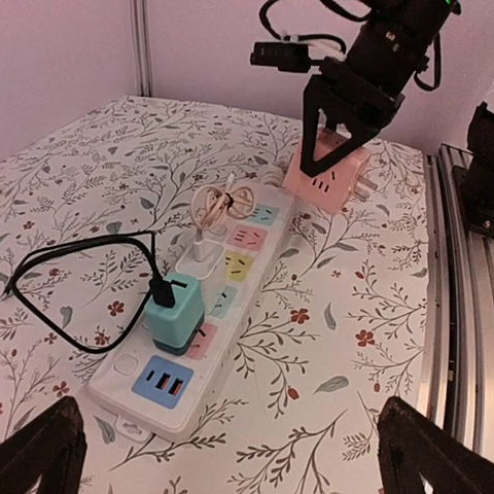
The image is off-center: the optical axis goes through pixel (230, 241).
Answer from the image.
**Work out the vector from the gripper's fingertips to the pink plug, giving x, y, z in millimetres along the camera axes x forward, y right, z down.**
[219, 90, -99]

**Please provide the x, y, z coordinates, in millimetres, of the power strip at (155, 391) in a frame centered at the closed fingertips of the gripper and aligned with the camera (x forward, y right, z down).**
[127, -50, 49]

